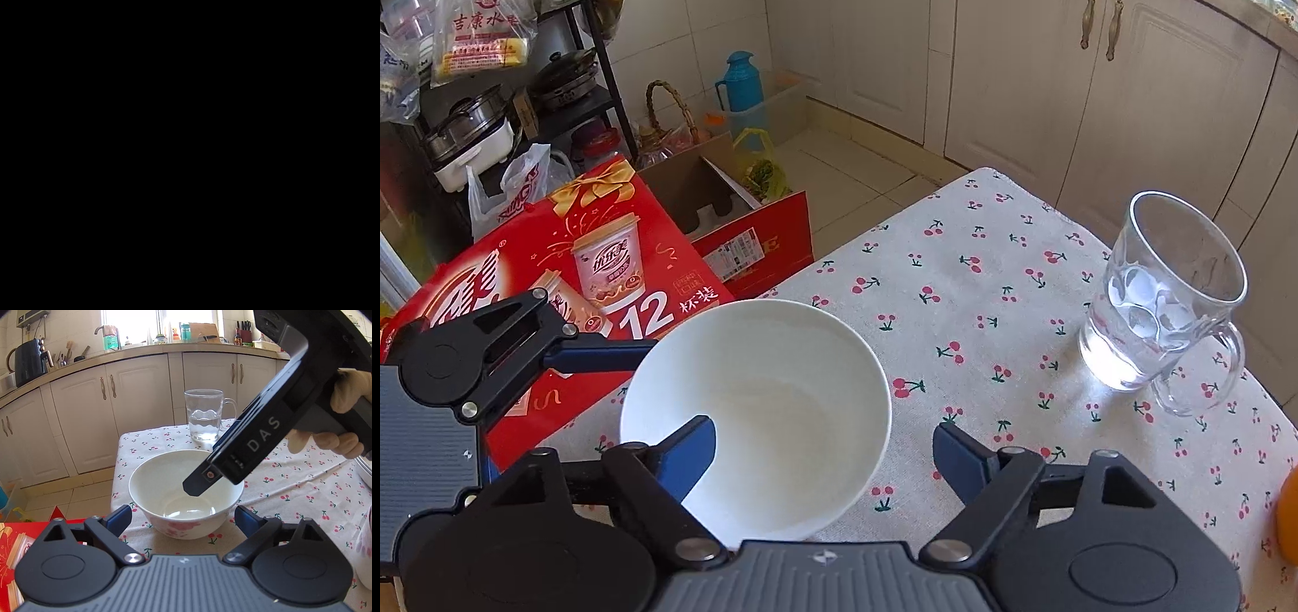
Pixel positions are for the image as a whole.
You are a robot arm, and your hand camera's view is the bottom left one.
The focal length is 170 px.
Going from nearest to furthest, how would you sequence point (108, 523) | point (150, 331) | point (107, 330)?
point (108, 523)
point (107, 330)
point (150, 331)

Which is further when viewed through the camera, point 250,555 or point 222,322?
point 222,322

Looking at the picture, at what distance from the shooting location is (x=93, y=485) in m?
1.151

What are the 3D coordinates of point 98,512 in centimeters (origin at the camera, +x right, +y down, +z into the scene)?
(-53.5, 28.6, 95.9)

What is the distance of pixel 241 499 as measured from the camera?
8.28 inches

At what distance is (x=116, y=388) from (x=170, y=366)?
350 millimetres

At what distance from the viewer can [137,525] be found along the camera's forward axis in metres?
0.185

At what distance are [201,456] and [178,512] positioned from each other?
70mm

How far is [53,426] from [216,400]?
3.542 feet

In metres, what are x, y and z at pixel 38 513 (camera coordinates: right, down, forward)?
(-1.069, 0.352, 0.897)

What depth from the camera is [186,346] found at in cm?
83.3

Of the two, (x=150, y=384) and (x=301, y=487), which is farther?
(x=150, y=384)

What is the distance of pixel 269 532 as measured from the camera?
7.7 cm

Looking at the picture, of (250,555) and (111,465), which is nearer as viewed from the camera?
(250,555)

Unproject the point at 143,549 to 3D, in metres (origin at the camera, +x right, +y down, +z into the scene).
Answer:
(-0.040, 0.083, 0.155)

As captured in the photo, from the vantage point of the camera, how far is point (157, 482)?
0.194m

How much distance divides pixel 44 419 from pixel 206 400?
109.3 cm

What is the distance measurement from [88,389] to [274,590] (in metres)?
1.112

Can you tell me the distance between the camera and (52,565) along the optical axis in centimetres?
4.2

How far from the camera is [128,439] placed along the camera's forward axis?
0.386m

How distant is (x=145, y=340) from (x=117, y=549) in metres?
1.576

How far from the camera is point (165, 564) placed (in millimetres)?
54

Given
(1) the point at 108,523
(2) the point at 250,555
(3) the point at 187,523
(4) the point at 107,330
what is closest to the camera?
(2) the point at 250,555
